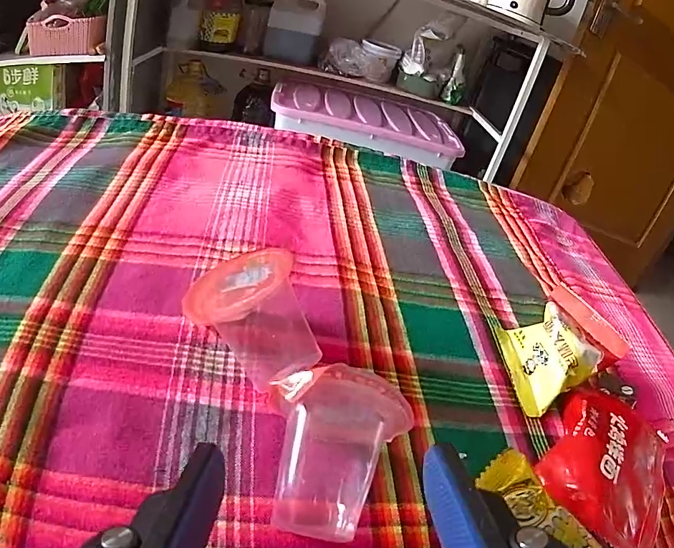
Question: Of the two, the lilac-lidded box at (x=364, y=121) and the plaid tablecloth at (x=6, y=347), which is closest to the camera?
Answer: the plaid tablecloth

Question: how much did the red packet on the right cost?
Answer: can't tell from the photo

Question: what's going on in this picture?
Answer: two clear plastic cups with reddish lids lie on a colorful plaid cloth between two gripper fingers, with some yellow and red snack packets to the right and storage shelves behind.

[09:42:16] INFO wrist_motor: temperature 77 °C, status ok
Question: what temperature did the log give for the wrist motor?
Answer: the log says the wrist motor was at 77 °c.

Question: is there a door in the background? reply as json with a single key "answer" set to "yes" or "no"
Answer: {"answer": "yes"}

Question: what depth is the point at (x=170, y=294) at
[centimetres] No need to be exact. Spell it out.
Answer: nineteen centimetres

